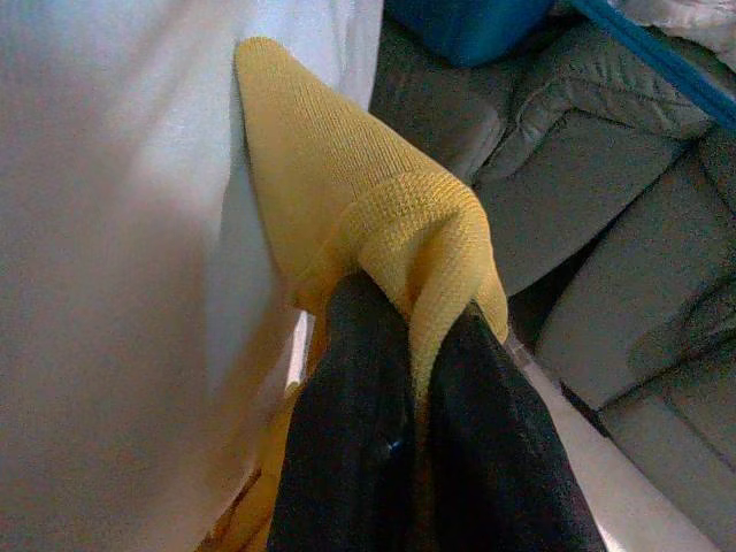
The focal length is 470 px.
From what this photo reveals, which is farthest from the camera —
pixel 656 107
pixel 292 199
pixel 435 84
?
pixel 435 84

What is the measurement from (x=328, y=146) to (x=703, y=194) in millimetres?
584

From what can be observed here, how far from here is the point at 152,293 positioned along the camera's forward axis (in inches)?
3.06

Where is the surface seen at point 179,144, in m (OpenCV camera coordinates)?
(-0.033, -0.023, 0.079)

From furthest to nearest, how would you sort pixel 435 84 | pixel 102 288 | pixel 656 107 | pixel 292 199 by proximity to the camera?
pixel 435 84 → pixel 656 107 → pixel 292 199 → pixel 102 288

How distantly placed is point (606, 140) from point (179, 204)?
2.003 ft

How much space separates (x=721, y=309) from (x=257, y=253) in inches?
24.75

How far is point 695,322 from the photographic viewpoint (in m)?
0.58

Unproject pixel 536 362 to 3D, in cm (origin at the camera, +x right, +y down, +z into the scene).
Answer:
(31.5, 15.8, 87.1)

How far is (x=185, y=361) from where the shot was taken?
89 mm

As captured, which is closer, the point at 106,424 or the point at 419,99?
the point at 106,424

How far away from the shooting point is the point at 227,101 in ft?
0.30

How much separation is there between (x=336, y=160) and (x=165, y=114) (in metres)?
0.03

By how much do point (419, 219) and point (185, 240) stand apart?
0.04 m

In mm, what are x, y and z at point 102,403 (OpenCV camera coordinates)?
(-43, 20, 74)

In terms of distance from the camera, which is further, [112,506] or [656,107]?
[656,107]

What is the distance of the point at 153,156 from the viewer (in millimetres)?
73

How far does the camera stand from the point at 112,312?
0.07 meters

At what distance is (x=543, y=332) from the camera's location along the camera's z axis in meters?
0.82

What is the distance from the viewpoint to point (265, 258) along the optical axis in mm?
109

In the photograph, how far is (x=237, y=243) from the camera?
10.0cm

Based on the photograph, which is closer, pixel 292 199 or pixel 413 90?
pixel 292 199

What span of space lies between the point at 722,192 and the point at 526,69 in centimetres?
26.7
